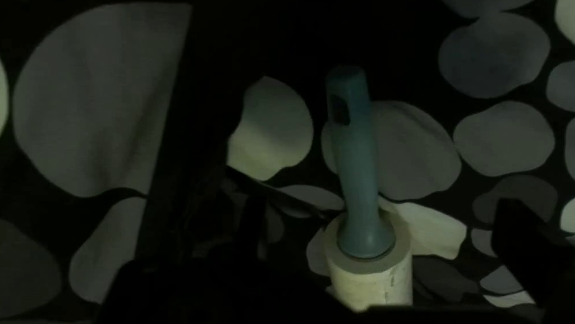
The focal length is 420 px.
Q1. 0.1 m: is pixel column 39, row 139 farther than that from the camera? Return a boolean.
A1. true

